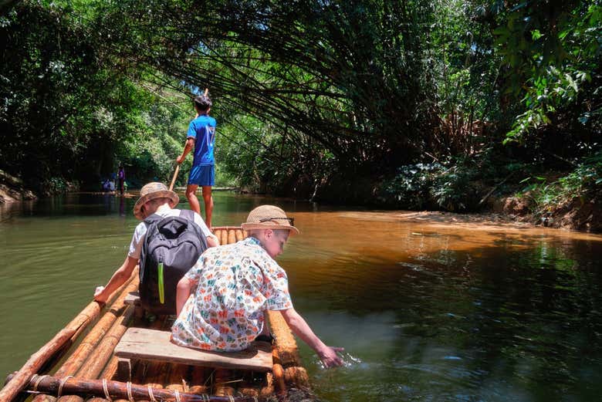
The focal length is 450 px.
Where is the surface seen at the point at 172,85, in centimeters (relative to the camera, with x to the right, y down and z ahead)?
(-375, -338, 1320)

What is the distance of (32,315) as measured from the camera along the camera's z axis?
3.12 meters

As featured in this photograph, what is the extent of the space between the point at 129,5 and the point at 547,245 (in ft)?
29.8

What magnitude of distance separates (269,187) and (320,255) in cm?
1594

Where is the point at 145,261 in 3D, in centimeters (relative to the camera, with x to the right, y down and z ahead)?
(-80, 31, 233)

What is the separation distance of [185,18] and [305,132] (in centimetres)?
450

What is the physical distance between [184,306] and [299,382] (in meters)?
0.61

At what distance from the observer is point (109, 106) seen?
1642 cm

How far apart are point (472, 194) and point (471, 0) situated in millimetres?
3972

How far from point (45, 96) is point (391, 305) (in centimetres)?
1350

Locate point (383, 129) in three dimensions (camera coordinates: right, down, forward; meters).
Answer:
(2.02, -1.76, 11.11)

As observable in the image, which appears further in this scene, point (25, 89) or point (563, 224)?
point (25, 89)

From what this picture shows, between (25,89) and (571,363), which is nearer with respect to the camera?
(571,363)

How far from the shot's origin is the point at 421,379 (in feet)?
7.34

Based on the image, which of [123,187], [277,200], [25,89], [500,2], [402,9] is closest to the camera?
[500,2]

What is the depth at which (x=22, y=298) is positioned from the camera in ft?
11.5

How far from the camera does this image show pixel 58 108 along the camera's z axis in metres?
13.9

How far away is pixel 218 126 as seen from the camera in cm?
1875

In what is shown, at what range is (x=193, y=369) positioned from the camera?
196cm

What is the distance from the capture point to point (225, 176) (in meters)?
34.8

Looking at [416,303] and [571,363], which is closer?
[571,363]

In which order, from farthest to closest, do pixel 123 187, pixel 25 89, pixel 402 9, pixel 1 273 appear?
1. pixel 123 187
2. pixel 25 89
3. pixel 402 9
4. pixel 1 273

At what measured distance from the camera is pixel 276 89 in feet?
37.4
